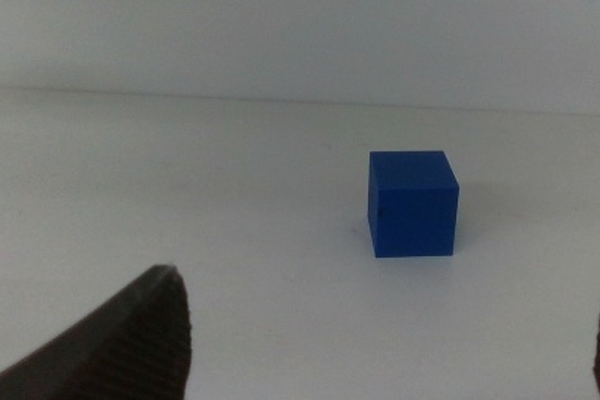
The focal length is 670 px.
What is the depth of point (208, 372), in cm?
33.6
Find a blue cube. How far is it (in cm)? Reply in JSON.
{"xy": [413, 185], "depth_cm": 41.2}
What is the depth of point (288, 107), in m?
0.67
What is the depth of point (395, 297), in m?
0.40
